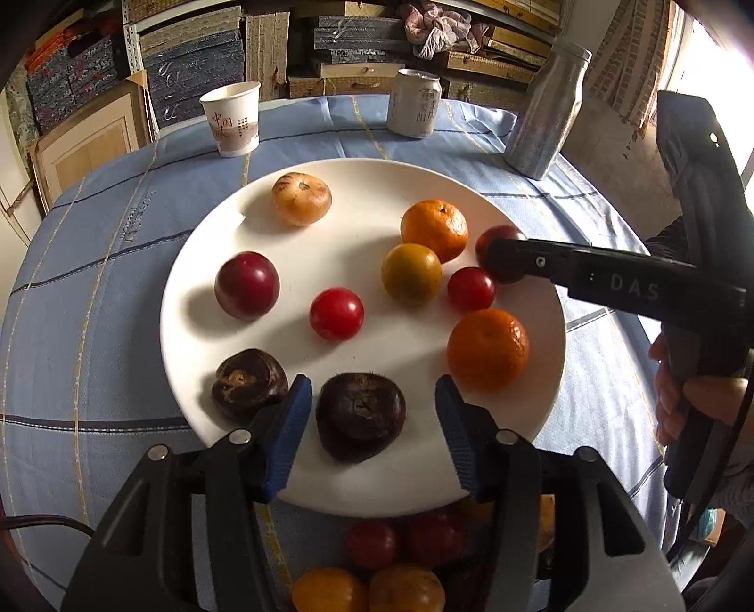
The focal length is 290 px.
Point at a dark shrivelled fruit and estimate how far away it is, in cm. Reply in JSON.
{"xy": [361, 414], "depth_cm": 12.7}
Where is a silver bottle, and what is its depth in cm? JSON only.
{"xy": [547, 108], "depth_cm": 24.1}
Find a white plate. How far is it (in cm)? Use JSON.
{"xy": [368, 490], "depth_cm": 11.3}
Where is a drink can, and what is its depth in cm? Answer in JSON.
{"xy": [415, 108], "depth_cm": 29.3}
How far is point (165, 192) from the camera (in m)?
0.246
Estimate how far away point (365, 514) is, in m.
0.097
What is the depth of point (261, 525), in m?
0.115
